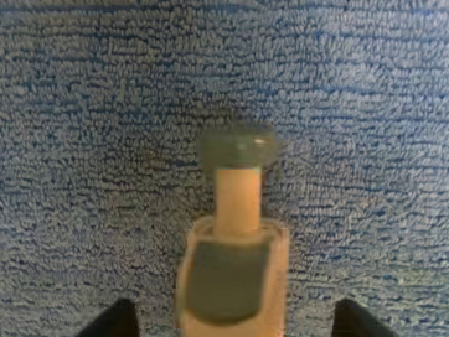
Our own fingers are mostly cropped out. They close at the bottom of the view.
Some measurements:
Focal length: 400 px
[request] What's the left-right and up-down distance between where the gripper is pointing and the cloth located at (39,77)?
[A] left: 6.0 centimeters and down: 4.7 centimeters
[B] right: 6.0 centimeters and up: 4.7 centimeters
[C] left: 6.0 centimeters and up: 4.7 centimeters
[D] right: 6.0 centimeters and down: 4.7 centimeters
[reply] C
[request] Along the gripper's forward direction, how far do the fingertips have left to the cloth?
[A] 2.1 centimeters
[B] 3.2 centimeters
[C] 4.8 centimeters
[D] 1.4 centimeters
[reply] C
